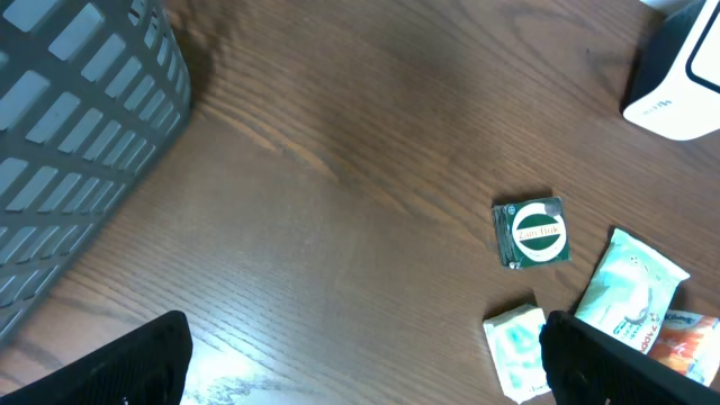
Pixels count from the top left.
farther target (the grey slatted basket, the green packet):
The green packet.
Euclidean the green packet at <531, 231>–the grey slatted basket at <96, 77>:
34.8 cm.
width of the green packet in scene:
6.4 cm.
